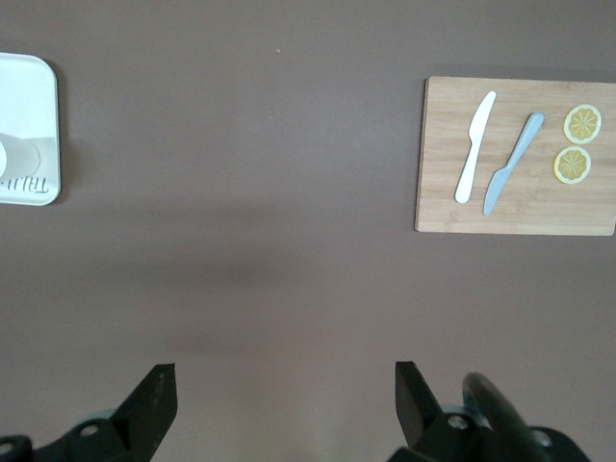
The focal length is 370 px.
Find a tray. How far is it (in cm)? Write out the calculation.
Pixel: (34, 106)
Opposite edges: (30, 56), (30, 205)
Span in the image = 205 − 56 = 149 px
Real span ≈ 22.1 cm
Distance = focal length × real span ÷ span in the image = 370 × 22.1 ÷ 149 = 54.9 cm
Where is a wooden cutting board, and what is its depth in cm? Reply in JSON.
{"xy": [520, 159], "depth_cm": 58.6}
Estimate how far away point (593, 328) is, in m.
0.65
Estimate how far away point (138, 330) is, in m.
0.63
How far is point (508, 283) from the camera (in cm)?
63.3
